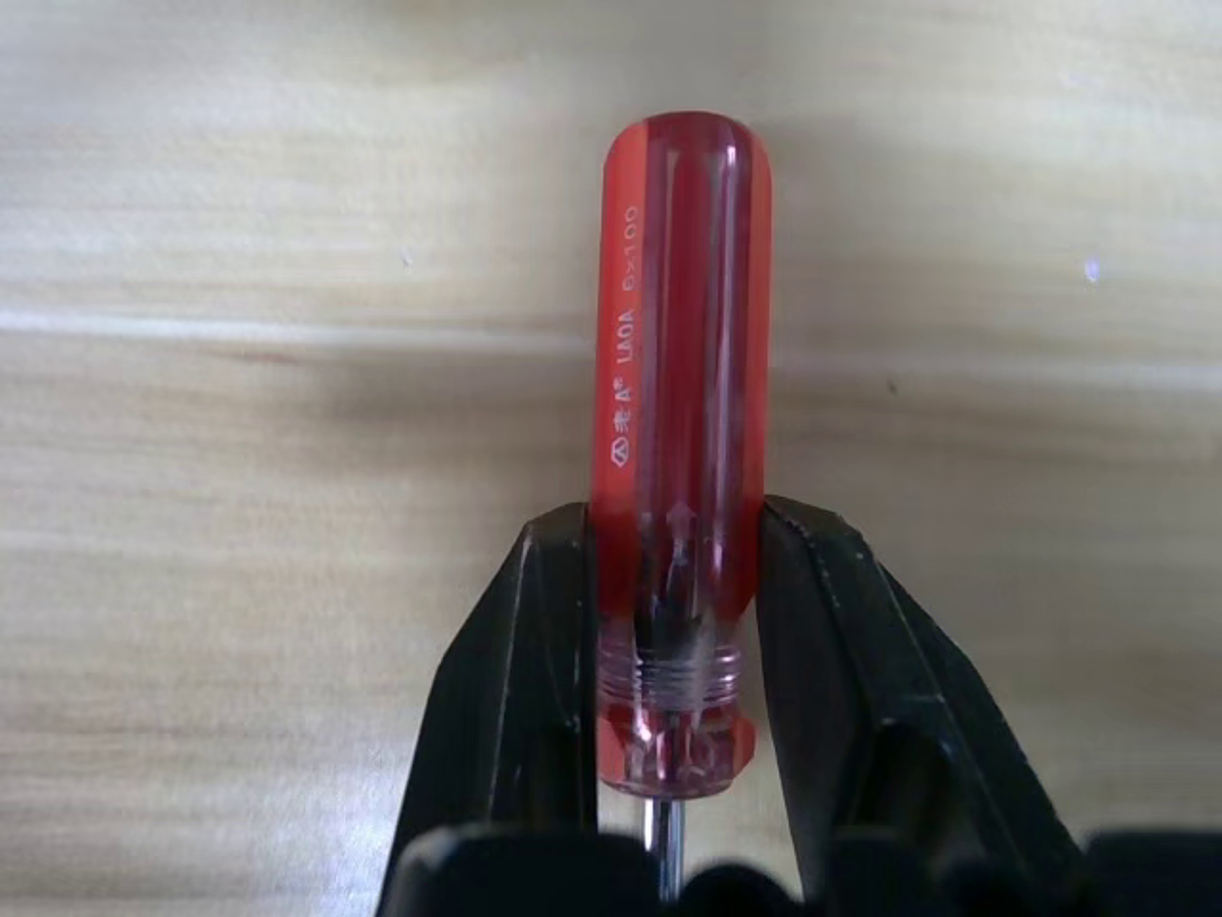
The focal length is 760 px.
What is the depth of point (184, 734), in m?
0.112
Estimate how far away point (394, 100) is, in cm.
12.0
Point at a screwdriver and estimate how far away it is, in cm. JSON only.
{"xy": [684, 266], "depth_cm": 9.5}
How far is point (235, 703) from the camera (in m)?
0.112
